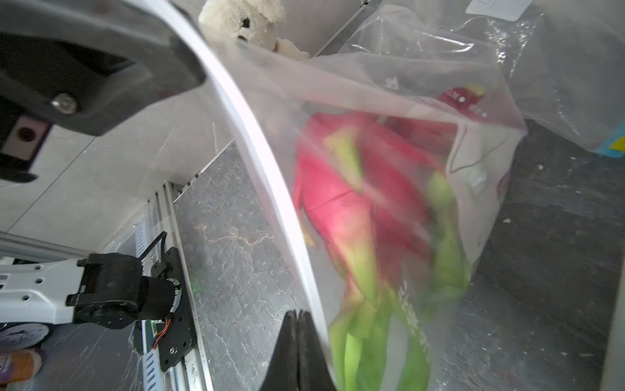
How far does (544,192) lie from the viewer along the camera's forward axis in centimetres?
23.1

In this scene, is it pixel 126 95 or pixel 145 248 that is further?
pixel 145 248

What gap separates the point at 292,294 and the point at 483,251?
236 millimetres

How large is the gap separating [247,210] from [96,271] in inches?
8.91

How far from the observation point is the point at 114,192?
545 millimetres

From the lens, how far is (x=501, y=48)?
0.826 feet

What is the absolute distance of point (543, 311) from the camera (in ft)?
0.651

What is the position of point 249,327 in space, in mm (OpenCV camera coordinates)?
(-75, 180, 320)

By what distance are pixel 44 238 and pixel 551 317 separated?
0.899 meters

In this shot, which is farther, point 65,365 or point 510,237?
point 65,365

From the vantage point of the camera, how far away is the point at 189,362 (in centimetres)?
34.1

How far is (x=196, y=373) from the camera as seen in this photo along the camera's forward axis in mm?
329

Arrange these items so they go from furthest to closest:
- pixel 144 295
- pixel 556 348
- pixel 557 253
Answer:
pixel 144 295
pixel 557 253
pixel 556 348

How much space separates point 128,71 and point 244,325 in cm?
33.6

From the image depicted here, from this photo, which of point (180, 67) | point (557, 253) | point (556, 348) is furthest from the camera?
point (557, 253)

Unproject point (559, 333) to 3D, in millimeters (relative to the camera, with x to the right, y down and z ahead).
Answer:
(224, 111, 189)

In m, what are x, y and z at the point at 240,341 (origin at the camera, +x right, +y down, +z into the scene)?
(-0.089, 0.197, 0.319)

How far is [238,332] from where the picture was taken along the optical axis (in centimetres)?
32.6

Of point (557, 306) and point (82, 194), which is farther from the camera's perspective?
point (82, 194)

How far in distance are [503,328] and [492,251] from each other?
68mm

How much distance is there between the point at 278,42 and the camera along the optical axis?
40.7cm

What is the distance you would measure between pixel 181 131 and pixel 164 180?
5.53 inches

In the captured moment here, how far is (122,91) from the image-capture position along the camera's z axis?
7.2cm
